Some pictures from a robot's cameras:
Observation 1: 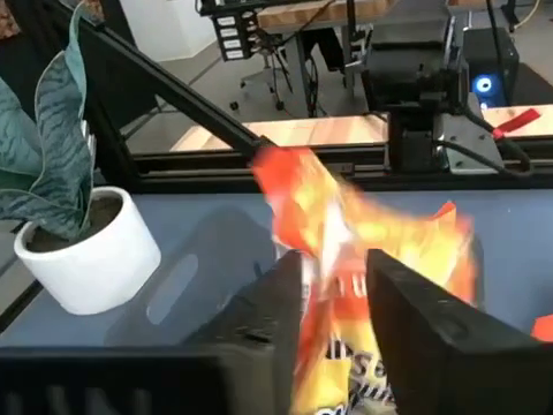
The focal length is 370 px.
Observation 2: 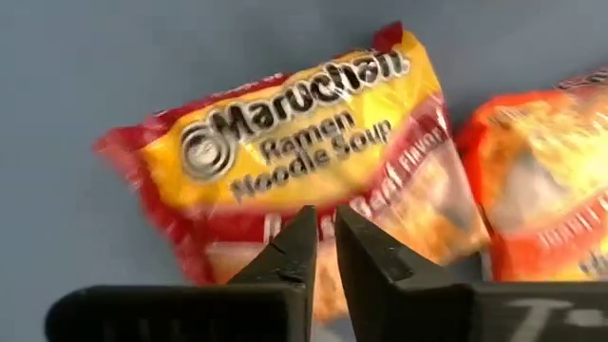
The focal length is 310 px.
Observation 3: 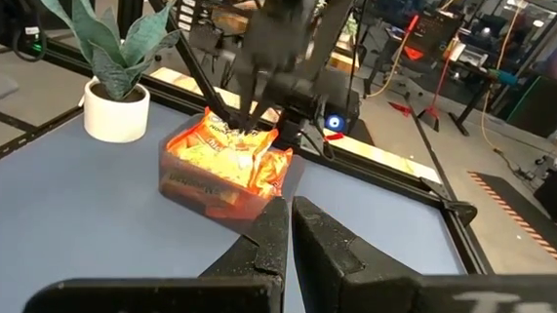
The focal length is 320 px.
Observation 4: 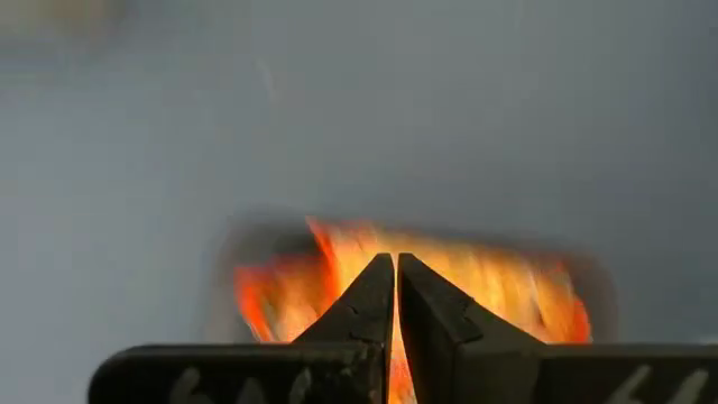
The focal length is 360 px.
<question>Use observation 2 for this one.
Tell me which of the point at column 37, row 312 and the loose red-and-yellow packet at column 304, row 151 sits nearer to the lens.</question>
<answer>Of the point at column 37, row 312 and the loose red-and-yellow packet at column 304, row 151, the lower depth value goes to the loose red-and-yellow packet at column 304, row 151.</answer>
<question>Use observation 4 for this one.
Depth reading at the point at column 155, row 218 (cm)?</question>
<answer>Along the camera's viewing axis, the point at column 155, row 218 is 26.0 centimetres out.</answer>
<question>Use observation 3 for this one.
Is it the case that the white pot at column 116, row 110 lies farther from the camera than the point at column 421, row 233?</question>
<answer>no</answer>
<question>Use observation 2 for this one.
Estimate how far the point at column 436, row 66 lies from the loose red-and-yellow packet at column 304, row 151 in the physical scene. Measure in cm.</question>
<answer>Straight-line distance, the loose red-and-yellow packet at column 304, row 151 to the point at column 436, row 66: 8.7 centimetres.</answer>
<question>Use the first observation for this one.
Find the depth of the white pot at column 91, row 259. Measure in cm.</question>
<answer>Looking through the camera, the white pot at column 91, row 259 is about 31.6 centimetres away.</answer>
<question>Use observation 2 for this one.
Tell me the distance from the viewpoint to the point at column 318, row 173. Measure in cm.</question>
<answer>The depth of the point at column 318, row 173 is 11.7 centimetres.</answer>
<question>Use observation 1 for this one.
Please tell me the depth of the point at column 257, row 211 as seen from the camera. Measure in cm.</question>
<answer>Measured from the camera, the point at column 257, row 211 is 41.1 centimetres away.</answer>
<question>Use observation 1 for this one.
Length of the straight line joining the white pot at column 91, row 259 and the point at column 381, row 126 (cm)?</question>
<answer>The direct distance between the white pot at column 91, row 259 and the point at column 381, row 126 works out to 38.0 centimetres.</answer>
